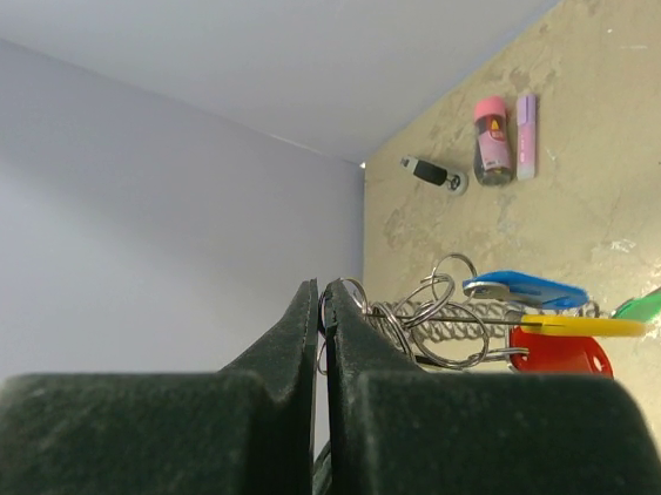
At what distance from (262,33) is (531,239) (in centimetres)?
49.2

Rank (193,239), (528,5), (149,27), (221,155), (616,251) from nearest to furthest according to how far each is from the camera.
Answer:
(616,251) < (528,5) < (149,27) < (193,239) < (221,155)

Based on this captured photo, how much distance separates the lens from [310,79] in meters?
0.79

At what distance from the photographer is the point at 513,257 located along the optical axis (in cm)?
58.9

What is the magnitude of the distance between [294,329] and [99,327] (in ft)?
2.21

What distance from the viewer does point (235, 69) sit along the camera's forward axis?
0.77m

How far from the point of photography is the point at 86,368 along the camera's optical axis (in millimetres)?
656

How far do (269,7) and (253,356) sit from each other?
677 millimetres

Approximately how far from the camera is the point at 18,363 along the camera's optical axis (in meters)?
0.62

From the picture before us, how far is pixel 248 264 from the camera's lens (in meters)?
0.83

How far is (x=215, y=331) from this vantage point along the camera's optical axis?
76.5cm

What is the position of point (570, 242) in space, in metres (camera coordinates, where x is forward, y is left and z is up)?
(0.523, -0.273, 0.006)

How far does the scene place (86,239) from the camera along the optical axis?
70.6cm

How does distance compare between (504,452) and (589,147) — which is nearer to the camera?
(504,452)

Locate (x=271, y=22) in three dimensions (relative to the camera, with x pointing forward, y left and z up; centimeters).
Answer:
(68.1, 8.8, 33.5)

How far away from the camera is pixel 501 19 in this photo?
65.3 cm

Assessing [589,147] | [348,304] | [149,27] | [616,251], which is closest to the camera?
[348,304]

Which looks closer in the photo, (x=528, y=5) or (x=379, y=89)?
(x=528, y=5)

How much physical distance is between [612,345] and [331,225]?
0.58m

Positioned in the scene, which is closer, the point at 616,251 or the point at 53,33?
the point at 616,251

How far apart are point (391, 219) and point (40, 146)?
59.6 cm

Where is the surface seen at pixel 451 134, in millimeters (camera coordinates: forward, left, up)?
(757, -199, 186)

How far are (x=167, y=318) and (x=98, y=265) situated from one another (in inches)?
5.23
